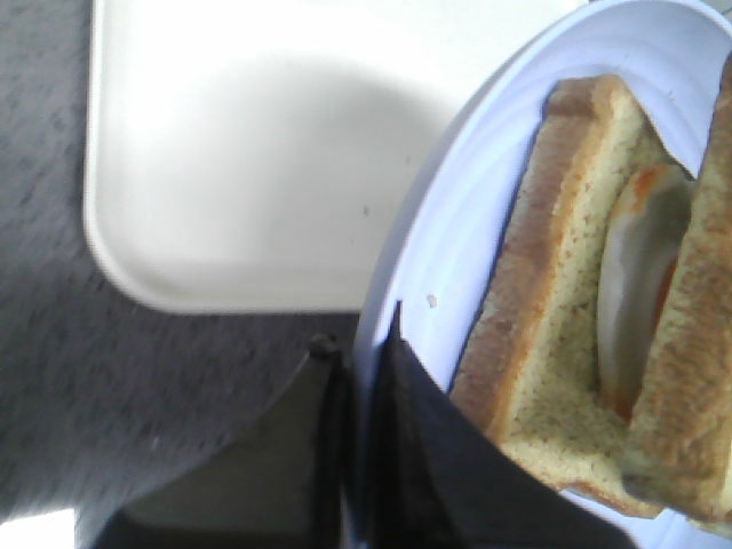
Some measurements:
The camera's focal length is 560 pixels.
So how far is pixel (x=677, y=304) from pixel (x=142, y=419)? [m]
Straight line: 0.173 m.
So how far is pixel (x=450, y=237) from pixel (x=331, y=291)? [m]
Straight line: 0.109 m.
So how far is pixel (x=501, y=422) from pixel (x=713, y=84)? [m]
Straight line: 0.137 m.
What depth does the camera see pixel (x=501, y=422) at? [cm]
That's 14.9 cm.
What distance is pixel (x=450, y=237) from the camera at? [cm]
About 15.6 cm.
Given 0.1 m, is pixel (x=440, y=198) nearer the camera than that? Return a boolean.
false
